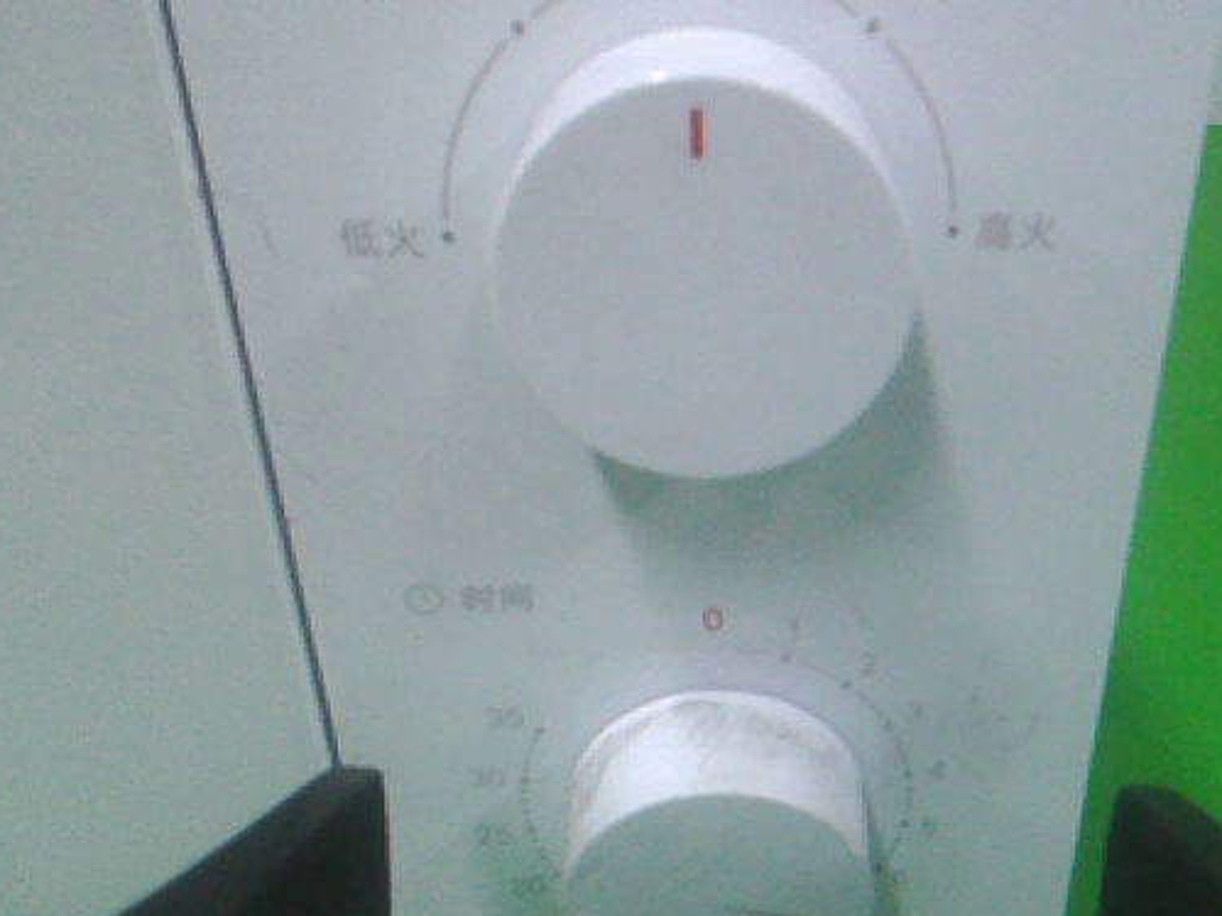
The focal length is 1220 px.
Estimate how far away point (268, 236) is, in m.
0.117
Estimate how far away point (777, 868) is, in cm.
13.7
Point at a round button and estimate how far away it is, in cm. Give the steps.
Pixel: (704, 282)
Edge pixels: (490, 296), (900, 213)
Apparent size = sqrt((900 - 490)**2 + (296 - 213)**2) = 418 px
Real size ~ 3.5 cm
Distance = focal length * real size / apparent size = 1220 * 3.5 / 418 = 10.2 cm
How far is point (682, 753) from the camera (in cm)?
13.6
